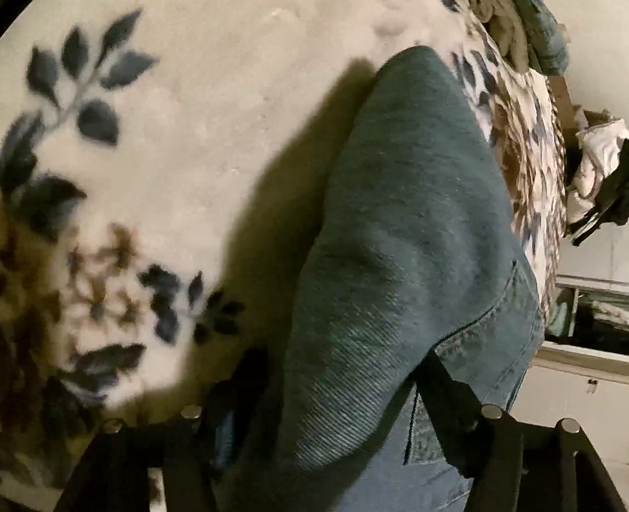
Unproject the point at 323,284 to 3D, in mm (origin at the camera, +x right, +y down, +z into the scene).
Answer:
(3, 8, 88)

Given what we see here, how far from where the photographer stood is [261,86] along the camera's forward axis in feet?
0.312

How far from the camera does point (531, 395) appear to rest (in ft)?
6.695

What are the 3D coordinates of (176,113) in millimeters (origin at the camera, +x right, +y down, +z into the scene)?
(-49, -50, 83)

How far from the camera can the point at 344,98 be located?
0.372 ft

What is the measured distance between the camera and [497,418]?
2.49 inches

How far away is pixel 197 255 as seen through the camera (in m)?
0.099

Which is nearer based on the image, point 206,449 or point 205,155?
point 206,449

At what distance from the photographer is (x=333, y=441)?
76 mm

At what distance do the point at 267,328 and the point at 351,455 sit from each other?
0.062m

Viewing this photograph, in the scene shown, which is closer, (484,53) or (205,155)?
(205,155)

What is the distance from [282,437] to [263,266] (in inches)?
2.51

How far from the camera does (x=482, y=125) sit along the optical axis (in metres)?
0.171

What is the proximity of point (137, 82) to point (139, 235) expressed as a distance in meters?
0.054

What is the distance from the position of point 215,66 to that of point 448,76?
0.099m

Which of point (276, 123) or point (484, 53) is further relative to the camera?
point (484, 53)

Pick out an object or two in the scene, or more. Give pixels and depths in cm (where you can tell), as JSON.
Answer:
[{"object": "white cabinet", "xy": [620, 315]}, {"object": "cream floral blanket", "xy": [205, 113], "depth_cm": 8.8}]

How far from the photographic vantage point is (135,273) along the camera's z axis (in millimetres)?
88
